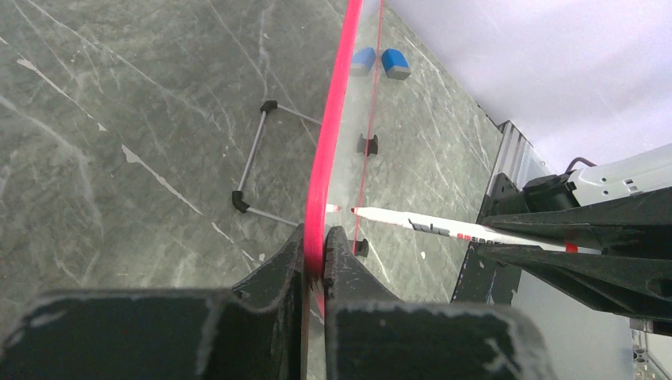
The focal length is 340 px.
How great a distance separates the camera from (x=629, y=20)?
57.9 cm

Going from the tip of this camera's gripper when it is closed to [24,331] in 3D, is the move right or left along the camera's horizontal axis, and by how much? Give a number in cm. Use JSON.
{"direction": "left", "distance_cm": 2.3}

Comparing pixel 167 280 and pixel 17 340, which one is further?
pixel 167 280

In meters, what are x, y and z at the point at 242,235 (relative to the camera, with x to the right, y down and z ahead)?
(-0.098, 0.046, 0.363)

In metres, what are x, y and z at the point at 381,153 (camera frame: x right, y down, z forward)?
(0.071, -0.059, 0.526)

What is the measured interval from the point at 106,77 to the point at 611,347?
971mm

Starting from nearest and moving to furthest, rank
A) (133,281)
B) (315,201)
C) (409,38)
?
(315,201) → (133,281) → (409,38)

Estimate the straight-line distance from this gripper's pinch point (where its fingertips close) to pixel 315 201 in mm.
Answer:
43

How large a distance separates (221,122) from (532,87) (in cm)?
66.5

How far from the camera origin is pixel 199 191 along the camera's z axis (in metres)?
0.354

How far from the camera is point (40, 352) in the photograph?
3.1cm

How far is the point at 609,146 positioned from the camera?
2.402 feet

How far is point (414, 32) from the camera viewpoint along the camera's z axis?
0.776 m

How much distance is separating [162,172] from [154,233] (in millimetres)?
62

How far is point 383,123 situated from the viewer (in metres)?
0.553

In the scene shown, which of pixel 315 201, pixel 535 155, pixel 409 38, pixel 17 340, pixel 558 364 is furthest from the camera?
pixel 535 155

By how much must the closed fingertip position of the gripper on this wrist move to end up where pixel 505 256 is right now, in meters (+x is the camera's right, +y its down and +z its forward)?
(0.102, 0.019, 0.043)

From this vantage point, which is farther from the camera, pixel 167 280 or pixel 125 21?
pixel 125 21

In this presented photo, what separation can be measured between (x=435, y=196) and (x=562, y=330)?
1.163 ft

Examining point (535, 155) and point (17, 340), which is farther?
point (535, 155)

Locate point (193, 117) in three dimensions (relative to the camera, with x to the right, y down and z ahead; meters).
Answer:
(-0.157, -0.083, 0.379)

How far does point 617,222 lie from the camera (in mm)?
163

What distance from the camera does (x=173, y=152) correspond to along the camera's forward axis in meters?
0.354

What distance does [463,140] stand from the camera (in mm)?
667

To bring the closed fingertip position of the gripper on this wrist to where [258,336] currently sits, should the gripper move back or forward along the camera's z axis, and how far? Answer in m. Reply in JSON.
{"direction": "back", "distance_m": 0.102}

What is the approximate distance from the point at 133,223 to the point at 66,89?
0.472ft

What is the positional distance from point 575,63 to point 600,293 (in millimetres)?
656
